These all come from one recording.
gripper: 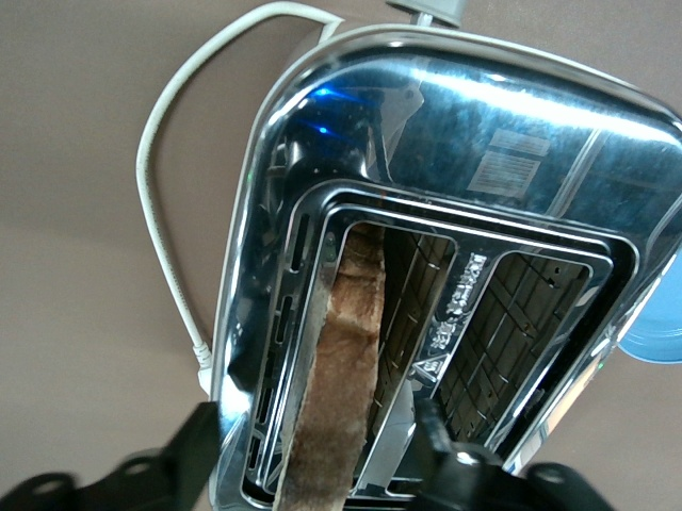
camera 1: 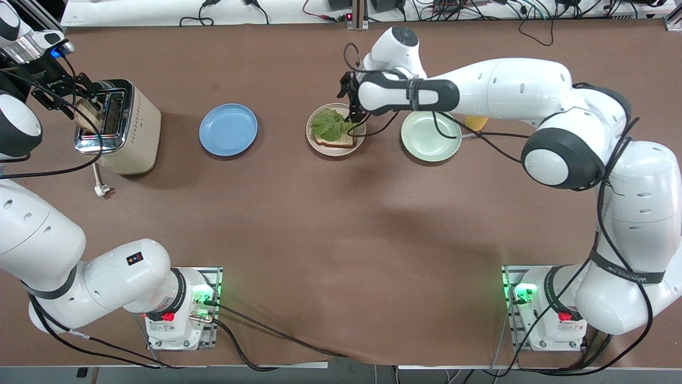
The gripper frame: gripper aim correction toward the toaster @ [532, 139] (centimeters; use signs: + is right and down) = (6, -10)
